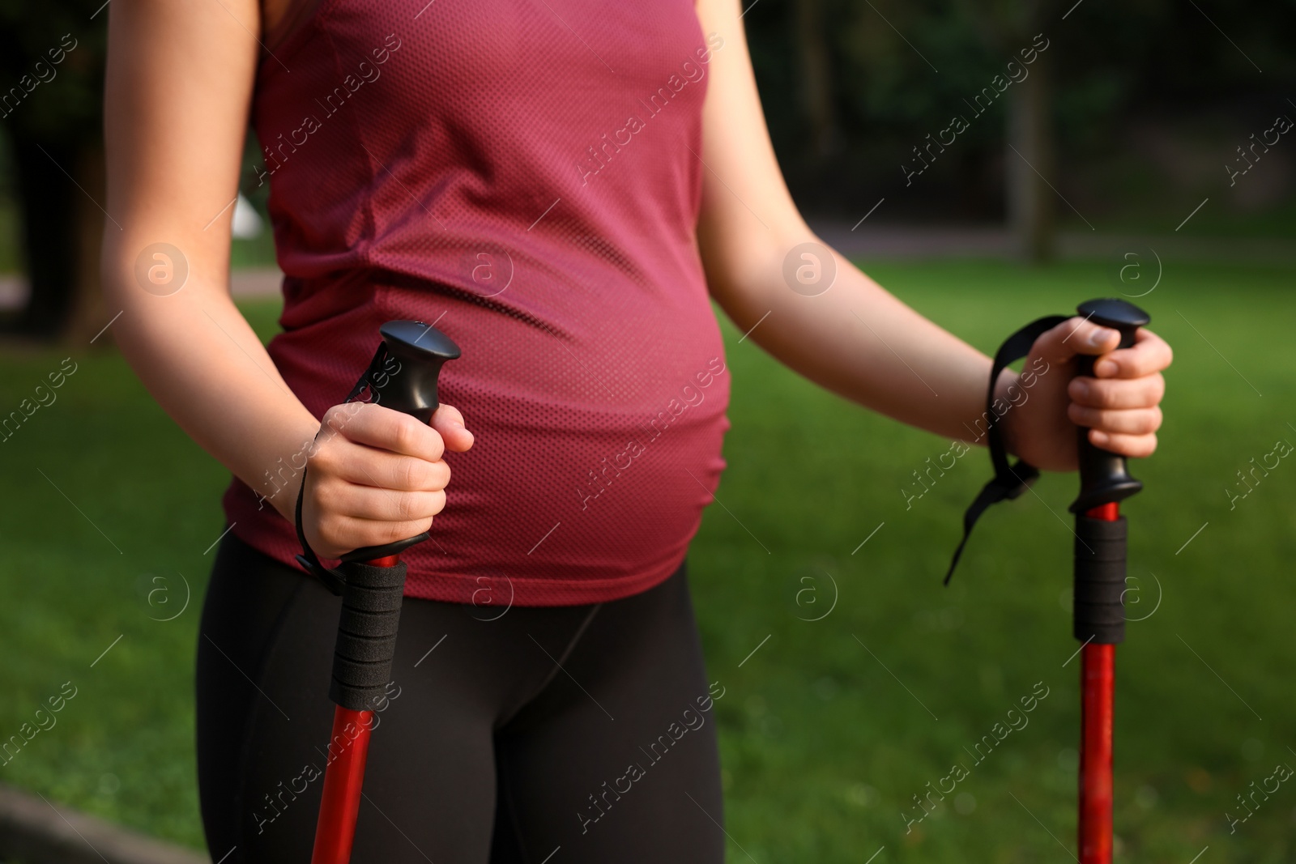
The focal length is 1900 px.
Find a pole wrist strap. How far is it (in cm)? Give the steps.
Position in the image: (995, 436)
Edges: (948, 582), (1030, 323)
Apparent span = √((1030 - 948)² + (582 - 323)²) = 272 px
Real span ≈ 19.0 cm
Distance = focal length · real span / apparent span = 1900 · 19.0 / 272 = 132.7 cm
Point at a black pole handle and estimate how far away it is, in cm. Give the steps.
Position in the image: (364, 563)
Edges: (353, 710), (419, 321)
Apparent span = √((419 - 353)² + (710 - 321)²) = 395 px
Real span ≈ 22.7 cm
Distance = focal length · real span / apparent span = 1900 · 22.7 / 395 = 109.2 cm
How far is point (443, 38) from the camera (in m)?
1.173
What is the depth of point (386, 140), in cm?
119.0
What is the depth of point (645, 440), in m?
1.233
